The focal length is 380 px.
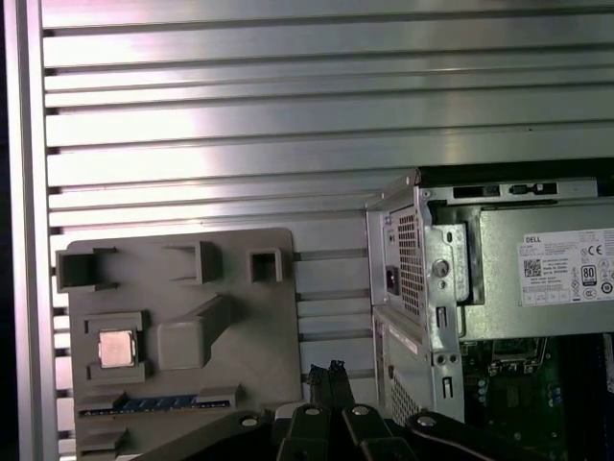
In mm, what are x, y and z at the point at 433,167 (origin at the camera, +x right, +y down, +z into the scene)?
(70, -38, 211)

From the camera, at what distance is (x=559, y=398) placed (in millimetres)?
361

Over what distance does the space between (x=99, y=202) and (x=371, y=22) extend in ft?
1.08

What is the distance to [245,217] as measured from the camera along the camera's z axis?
1.241 feet

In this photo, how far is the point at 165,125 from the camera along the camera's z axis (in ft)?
1.24

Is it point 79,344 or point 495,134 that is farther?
point 495,134

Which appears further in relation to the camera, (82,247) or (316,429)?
(82,247)

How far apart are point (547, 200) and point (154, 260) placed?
32.6cm

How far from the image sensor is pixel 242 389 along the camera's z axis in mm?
366

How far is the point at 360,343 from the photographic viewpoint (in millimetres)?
376

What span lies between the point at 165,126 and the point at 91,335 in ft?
0.71

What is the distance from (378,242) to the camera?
0.37 meters

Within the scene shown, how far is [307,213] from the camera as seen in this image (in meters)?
0.38

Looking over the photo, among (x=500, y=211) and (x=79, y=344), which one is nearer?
(x=500, y=211)

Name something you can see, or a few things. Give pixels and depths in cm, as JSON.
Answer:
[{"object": "cpu", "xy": [116, 349], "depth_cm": 35.0}]

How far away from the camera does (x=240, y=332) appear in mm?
367

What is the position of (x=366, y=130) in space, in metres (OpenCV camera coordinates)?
(0.060, -0.106, 0.384)

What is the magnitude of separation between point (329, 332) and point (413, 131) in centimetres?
22.1
